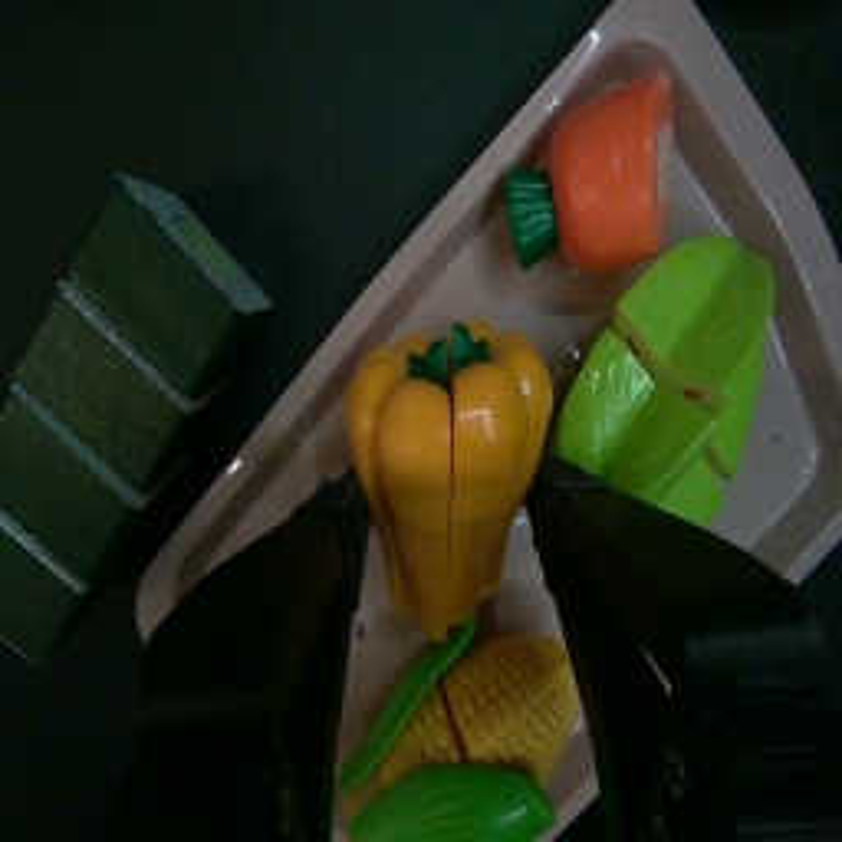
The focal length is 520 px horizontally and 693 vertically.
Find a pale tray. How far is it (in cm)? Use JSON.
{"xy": [705, 83], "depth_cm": 13.8}
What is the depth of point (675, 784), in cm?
7.7
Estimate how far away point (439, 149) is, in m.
0.145
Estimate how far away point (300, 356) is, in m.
0.149
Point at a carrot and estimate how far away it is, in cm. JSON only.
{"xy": [606, 175], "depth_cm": 11.9}
